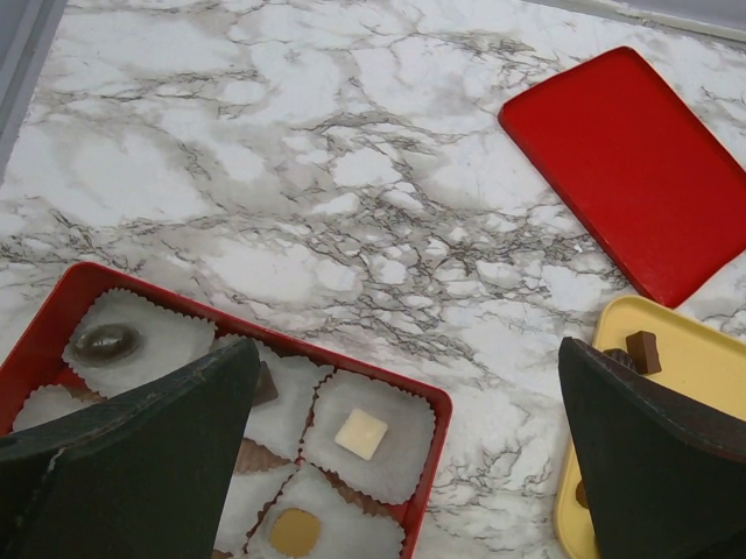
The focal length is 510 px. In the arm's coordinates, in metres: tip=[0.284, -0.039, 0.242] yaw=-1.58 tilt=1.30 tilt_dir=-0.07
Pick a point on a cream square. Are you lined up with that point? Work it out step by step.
Cream square: at (363, 430)
Where the gripper would land, going straight down: (351, 438)
Offset right in the picture ≈ 0.008 m
Offset up in the picture ≈ 0.006 m
Picture right, in the arm's axes = (cos(yaw), sin(yaw)) = (cos(-1.58), sin(-1.58)) = (-0.009, -1.000)
Picture up, in the arm's axes = (-sin(yaw), cos(yaw)) = (1.000, -0.009)
Move = offset right × picture right + offset up × picture up = 0.008 × (-0.009, -1.000) + 0.006 × (1.000, -0.009) = (0.006, -0.008) m
Target = tip + move = (0.284, -0.039) + (0.006, -0.008) = (0.290, -0.047) m
Distance to move = √(0.006² + (-0.008)²) = 0.010 m
Lined up (within 0.02 m)? 0.010 < 0.02, so yes
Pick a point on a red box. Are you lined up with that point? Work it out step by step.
Red box: at (33, 367)
Where the gripper would land, going straight down: (351, 438)
Offset right in the picture ≈ -0.190 m
Offset up in the picture ≈ 0.034 m
Picture right, in the arm's axes = (cos(yaw), sin(yaw)) = (cos(-1.58), sin(-1.58)) = (-0.009, -1.000)
Picture up, in the arm's axes = (-sin(yaw), cos(yaw)) = (1.000, -0.009)
Move = offset right × picture right + offset up × picture up = -0.190 × (-0.009, -1.000) + 0.034 × (1.000, -0.009) = (0.036, 0.190) m
Target = tip + move = (0.284, -0.039) + (0.036, 0.190) = (0.320, 0.151) m
Distance to move = √(0.036² + 0.190²) = 0.193 m
Lined up (within 0.02 m)? 0.193 ≥ 0.02, so no
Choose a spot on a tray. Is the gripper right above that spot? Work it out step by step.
Tray: at (644, 175)
Where the gripper would land, going straight down: (351, 438)
Offset right in the picture ≈ 0.275 m
Offset up in the picture ≈ 0.259 m
Picture right, in the arm's axes = (cos(yaw), sin(yaw)) = (cos(-1.58), sin(-1.58)) = (-0.009, -1.000)
Picture up, in the arm's axes = (-sin(yaw), cos(yaw)) = (1.000, -0.009)
Move = offset right × picture right + offset up × picture up = 0.275 × (-0.009, -1.000) + 0.259 × (1.000, -0.009) = (0.257, -0.277) m
Target = tip + move = (0.284, -0.039) + (0.257, -0.277) = (0.541, -0.316) m
Distance to move = √(0.257² + (-0.277)²) = 0.378 m
Lined up (within 0.02 m)? 0.378 ≥ 0.02, so no
